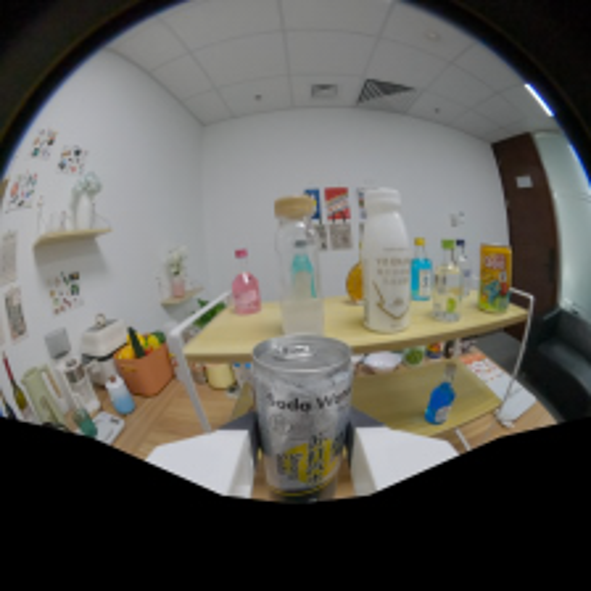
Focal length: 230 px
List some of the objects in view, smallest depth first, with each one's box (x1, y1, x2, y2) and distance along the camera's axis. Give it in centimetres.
white plastic bottle: [361, 187, 412, 332]; 20.4 cm
clear glass bottle: [274, 195, 325, 335]; 21.1 cm
bright blue bottle: [290, 240, 317, 298]; 21.5 cm
clear glass bottle: [433, 240, 462, 322]; 22.0 cm
bright blue bottle: [425, 364, 456, 425]; 25.1 cm
clear glass bottle: [456, 240, 472, 298]; 30.7 cm
clear glass bottle: [412, 237, 433, 301]; 30.8 cm
pink bottle: [232, 248, 261, 314]; 33.1 cm
orange basket: [113, 343, 174, 396]; 58.8 cm
white bowl: [364, 351, 401, 372]; 70.2 cm

